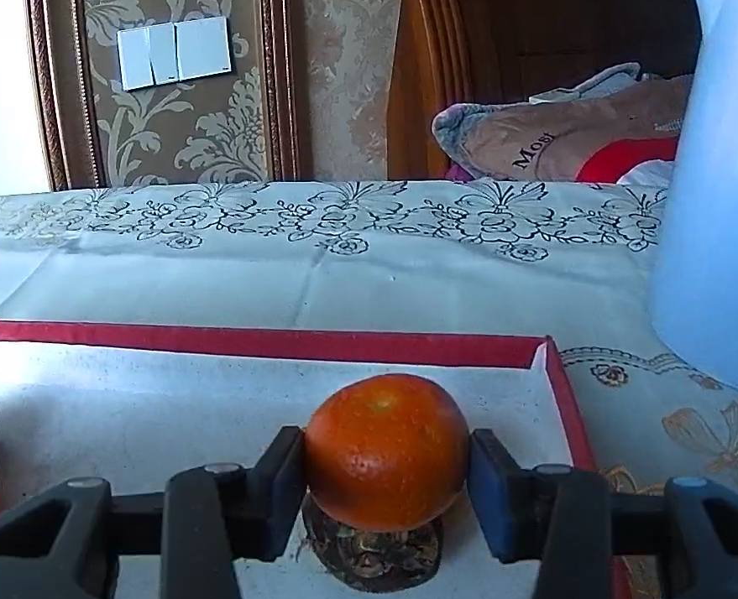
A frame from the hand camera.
Which one is closer to the lens, the surface at (552,274) or the tray at pixel (238,339), in this image?
Answer: tray at pixel (238,339)
which is deeper the surface at (642,114) or the orange at pixel (386,452)
Answer: surface at (642,114)
How much more remote from the camera is the surface at (317,154) than the surface at (588,245) (meters)?
Answer: 0.721
From the camera's point of view, which is nearer: the surface at (140,288) or the surface at (87,438)?
Answer: surface at (87,438)
